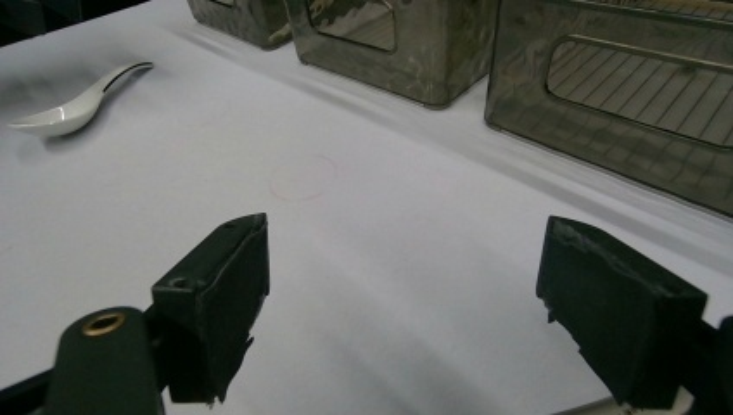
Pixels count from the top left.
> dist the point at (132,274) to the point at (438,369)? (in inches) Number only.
5.9
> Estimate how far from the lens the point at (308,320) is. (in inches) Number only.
6.1
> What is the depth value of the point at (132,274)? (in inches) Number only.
7.2
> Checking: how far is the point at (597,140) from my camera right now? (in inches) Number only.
7.3
